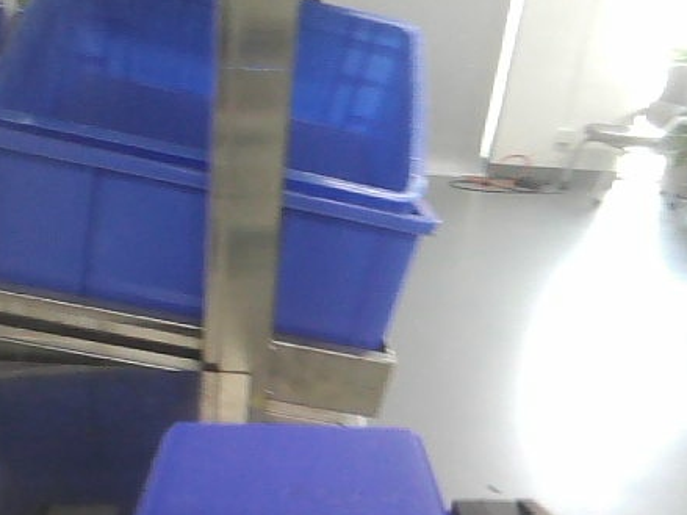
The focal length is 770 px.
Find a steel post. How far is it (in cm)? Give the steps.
Position in the image: (251, 199)
Opposite edges: (208, 206), (280, 209)
Span in the image = √((280 - 208)² + (209 - 206)²) = 72 px
Real span ≈ 6.3 cm
Distance from the camera = focal length · real span / span in the image = 770 · 6.3 / 72 = 67.4 cm
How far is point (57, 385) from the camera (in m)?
0.679
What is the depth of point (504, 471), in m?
1.881
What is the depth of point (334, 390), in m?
0.777
